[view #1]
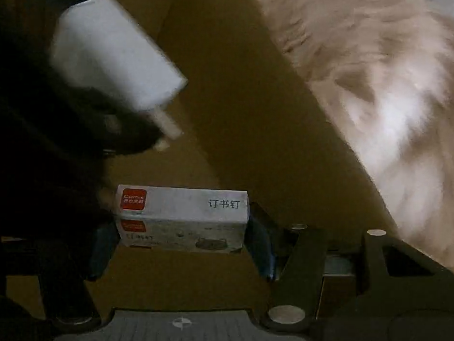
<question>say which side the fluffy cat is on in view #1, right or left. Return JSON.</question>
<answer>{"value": "right"}</answer>
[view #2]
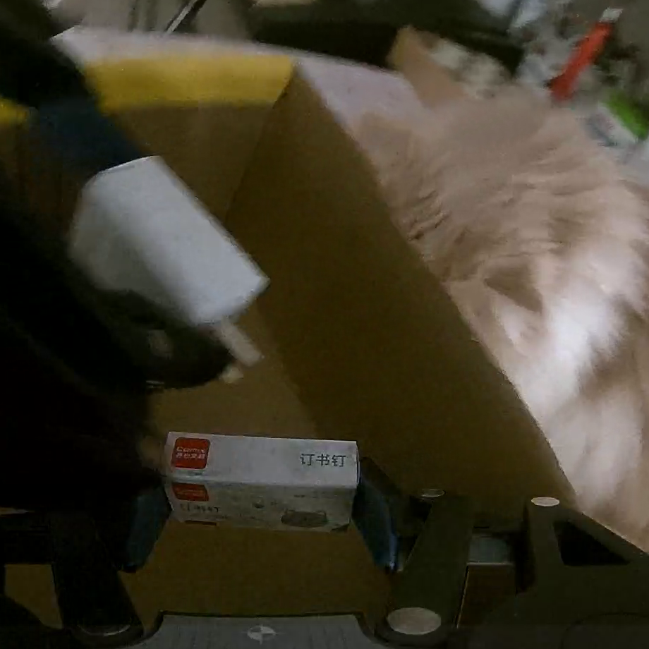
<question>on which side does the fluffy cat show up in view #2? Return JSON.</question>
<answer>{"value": "right"}</answer>
